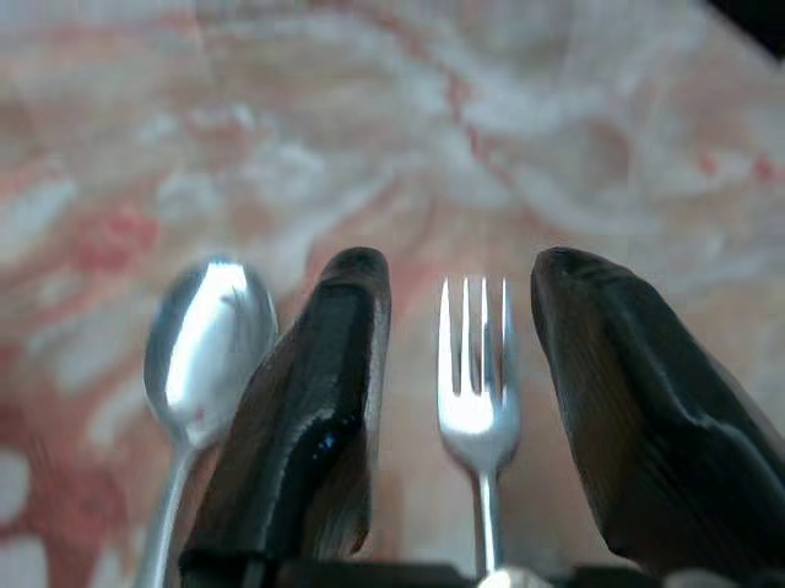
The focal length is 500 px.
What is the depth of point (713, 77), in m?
0.288
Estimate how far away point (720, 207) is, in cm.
20.5
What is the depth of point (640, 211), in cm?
20.5
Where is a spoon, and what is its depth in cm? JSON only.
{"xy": [214, 331], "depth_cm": 14.6}
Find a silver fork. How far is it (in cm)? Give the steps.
Pixel: (478, 415)
Opposite edges: (441, 427), (520, 423)
Span in pixels = √((520 − 441)² + (427 − 423)²) = 79 px
Actual span ≈ 2.2 cm
Distance = focal length × actual span / span in pixels = 500 × 2.2 / 79 = 13.9 cm
